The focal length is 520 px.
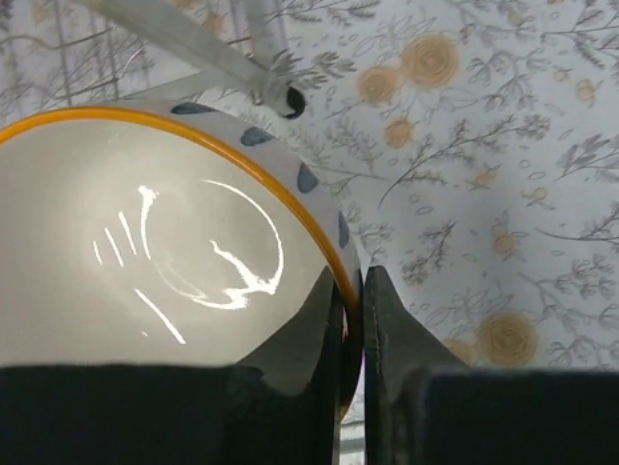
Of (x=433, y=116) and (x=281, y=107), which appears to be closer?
(x=433, y=116)

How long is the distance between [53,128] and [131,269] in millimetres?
60

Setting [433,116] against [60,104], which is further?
[60,104]

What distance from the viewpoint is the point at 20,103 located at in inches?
18.44

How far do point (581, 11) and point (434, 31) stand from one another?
0.099 meters

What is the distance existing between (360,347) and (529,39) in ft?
1.021

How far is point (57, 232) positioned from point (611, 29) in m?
0.348

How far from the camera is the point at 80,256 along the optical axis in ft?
0.548

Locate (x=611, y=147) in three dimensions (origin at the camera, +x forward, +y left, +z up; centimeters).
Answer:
(32.6, -20.1, 5.6)

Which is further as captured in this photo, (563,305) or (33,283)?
(563,305)

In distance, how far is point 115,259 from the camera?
17.1 cm

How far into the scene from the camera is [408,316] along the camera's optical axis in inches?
4.11

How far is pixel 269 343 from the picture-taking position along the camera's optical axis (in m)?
0.093

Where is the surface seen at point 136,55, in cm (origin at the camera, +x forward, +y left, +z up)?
(43.3, 14.1, 14.5)

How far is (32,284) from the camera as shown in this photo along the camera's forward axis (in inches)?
6.31

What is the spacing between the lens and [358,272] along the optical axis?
0.419ft

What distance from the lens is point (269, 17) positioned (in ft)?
1.305

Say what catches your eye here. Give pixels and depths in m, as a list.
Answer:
- cream bowl (128, 232): 0.168 m
